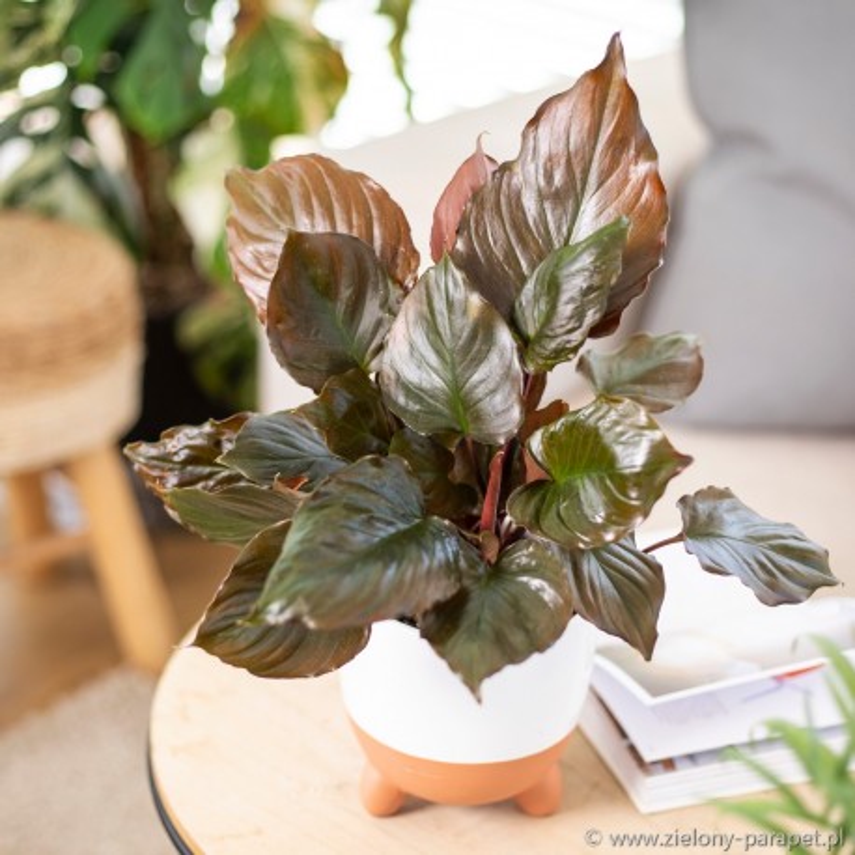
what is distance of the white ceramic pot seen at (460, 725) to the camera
114.7 cm

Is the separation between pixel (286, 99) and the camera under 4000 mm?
yes

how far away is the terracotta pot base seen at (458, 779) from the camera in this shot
117.3 cm

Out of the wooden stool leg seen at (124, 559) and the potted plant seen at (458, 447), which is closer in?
the potted plant

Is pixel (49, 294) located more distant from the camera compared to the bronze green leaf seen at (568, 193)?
yes

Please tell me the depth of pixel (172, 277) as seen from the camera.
226.1 cm

